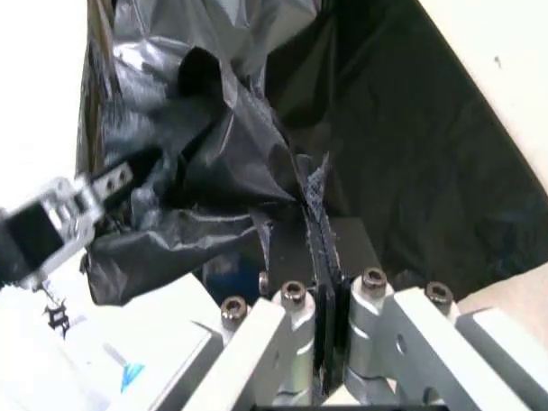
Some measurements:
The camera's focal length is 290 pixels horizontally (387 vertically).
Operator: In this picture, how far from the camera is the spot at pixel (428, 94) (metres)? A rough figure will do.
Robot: Approximately 0.27 metres
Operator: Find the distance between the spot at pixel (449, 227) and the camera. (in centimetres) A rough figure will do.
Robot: Approximately 31 centimetres
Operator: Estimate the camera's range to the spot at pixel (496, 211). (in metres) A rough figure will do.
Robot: Approximately 0.29 metres
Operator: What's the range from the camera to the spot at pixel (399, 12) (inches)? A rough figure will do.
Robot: Approximately 10 inches
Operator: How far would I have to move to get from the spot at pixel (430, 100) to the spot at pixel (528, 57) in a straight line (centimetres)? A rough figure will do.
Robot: Approximately 7 centimetres
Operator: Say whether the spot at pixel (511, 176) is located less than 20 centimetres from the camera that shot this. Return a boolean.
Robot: False
